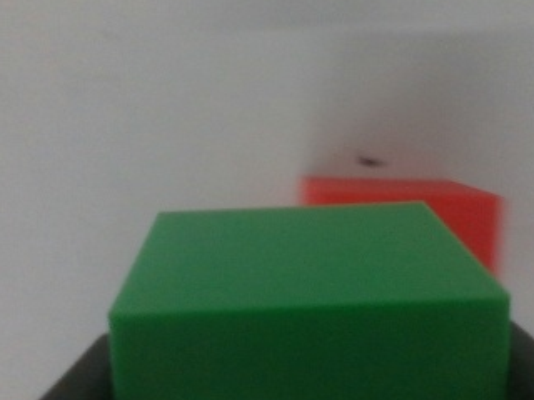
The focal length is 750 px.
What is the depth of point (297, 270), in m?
0.106
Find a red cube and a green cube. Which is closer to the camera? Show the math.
Red cube: at (466, 207), depth ≈ 22.4 cm
Green cube: at (311, 319), depth ≈ 9.4 cm
Depths: 9.4 < 22.4
Closer: green cube
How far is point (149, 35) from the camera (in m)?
0.226
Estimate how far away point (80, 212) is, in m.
0.230
